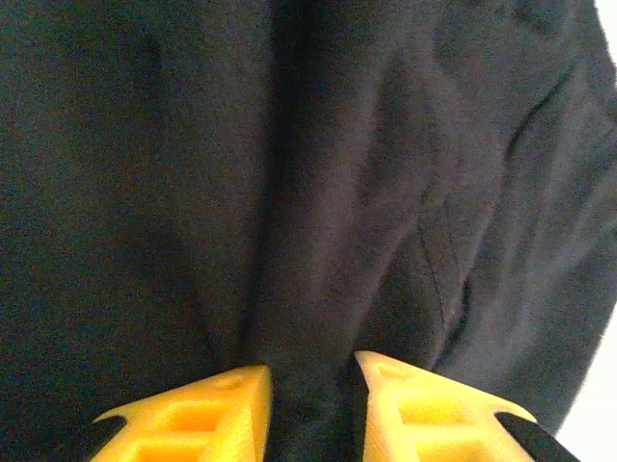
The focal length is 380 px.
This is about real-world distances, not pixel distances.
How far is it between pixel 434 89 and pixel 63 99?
0.089 meters

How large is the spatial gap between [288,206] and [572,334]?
0.192 m

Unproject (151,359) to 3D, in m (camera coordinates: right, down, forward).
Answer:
(-0.034, 0.028, 0.084)

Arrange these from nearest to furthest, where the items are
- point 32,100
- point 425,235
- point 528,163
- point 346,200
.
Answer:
1. point 32,100
2. point 346,200
3. point 425,235
4. point 528,163

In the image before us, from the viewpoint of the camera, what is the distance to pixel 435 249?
0.377ft

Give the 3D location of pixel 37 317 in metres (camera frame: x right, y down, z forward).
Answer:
(-0.052, 0.016, 0.073)

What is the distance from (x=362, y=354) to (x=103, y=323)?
0.058m

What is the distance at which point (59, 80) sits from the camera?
65 millimetres

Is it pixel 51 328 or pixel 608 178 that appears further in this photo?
pixel 608 178

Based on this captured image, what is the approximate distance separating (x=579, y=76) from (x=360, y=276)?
0.132 m

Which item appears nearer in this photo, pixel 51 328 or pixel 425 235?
pixel 51 328

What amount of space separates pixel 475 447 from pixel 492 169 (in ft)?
0.318

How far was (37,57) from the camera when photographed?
0.062 m

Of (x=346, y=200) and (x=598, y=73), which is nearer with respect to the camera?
(x=346, y=200)

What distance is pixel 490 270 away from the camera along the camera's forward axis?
144 mm

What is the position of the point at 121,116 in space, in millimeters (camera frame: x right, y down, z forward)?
(-35, -22, 72)

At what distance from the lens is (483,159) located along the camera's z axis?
0.127 m

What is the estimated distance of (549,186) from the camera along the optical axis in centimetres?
15.6

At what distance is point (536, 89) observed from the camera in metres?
0.139

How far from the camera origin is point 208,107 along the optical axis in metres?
0.074

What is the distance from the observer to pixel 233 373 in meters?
0.085

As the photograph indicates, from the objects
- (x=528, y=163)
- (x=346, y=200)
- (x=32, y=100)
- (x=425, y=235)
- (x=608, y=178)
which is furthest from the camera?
(x=608, y=178)

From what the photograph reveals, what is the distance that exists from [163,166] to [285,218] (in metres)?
0.028
